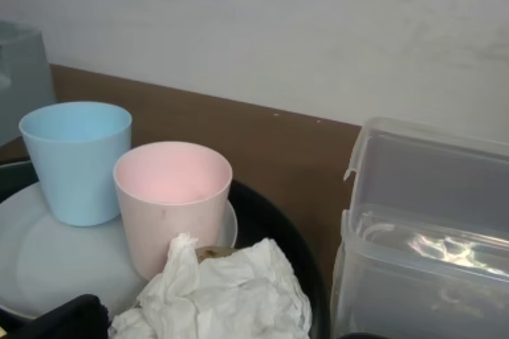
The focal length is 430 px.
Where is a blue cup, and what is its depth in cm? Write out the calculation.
Pixel: (80, 190)
Edges: (76, 102), (76, 225)
Size in the image = 225 - 102 = 123 px
Actual size ≈ 10.1 cm
Distance = focal length · actual size / size in the image = 430 · 10.1 / 123 = 35.3 cm
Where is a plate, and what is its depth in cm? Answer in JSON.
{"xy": [41, 261], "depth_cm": 31.6}
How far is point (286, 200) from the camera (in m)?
0.439
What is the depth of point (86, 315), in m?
0.087
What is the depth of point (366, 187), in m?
0.411
